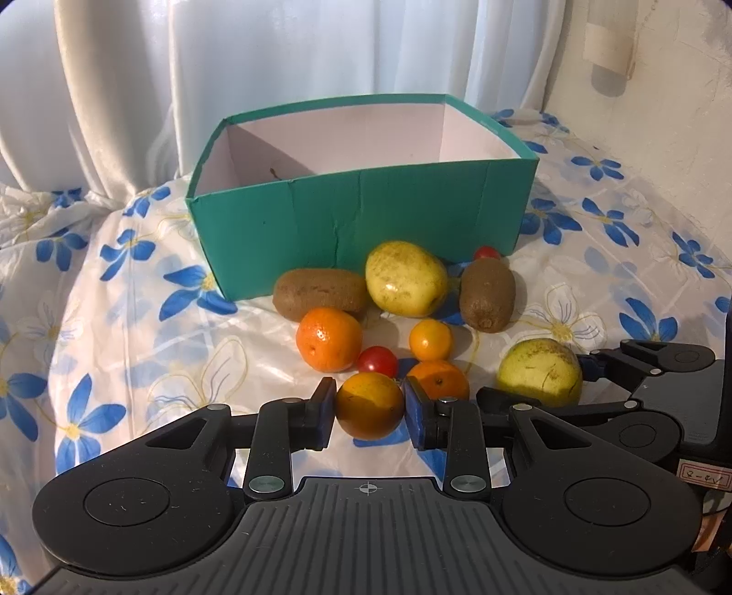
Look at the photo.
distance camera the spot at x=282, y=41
14.3 inches.
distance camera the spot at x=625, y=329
10.1 inches.
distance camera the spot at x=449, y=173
9.3 inches.
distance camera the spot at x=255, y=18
12.5 inches.
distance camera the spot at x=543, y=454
2.6 inches.
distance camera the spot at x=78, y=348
9.9 inches.
